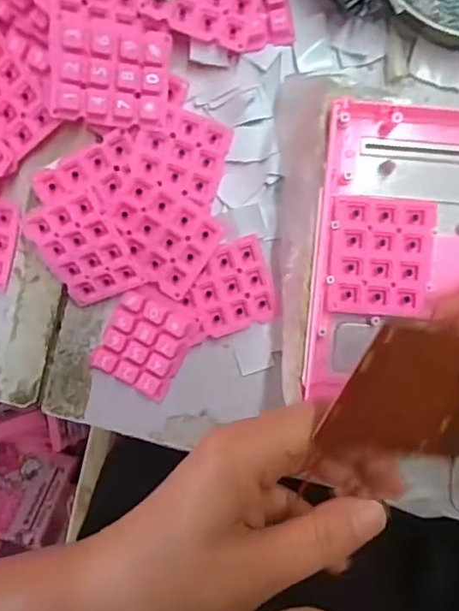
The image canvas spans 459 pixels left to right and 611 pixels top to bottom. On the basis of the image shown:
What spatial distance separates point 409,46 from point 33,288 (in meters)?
0.25

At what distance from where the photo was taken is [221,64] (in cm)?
29.1

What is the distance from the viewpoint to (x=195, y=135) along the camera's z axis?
0.29 meters

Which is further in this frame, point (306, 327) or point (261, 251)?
point (261, 251)

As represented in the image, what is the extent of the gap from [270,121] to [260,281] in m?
0.09

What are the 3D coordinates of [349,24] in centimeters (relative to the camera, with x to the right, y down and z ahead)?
(6.8, -15.8, 29.1)

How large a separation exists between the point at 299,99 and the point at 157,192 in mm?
92

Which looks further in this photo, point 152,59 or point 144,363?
point 144,363

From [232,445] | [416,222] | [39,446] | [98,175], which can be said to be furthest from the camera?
[39,446]

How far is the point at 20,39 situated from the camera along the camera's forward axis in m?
0.29

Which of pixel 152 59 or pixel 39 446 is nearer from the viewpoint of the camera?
pixel 152 59

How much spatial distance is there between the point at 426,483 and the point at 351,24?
256 millimetres

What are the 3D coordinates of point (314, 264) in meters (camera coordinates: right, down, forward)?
(0.044, -0.021, 0.269)

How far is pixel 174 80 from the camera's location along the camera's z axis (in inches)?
11.64

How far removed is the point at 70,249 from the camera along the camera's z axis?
288 millimetres

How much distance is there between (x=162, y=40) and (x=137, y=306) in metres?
0.14

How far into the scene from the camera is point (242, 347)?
0.31 metres

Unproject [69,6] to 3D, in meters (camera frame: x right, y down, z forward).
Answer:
(-0.080, -0.149, 0.264)

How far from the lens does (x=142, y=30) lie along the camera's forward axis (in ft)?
0.91

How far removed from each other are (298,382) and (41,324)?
6.00 inches

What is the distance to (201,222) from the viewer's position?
28.8 centimetres

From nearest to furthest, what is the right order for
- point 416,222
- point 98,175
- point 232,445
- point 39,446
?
point 232,445, point 416,222, point 98,175, point 39,446

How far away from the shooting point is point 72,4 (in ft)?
0.87
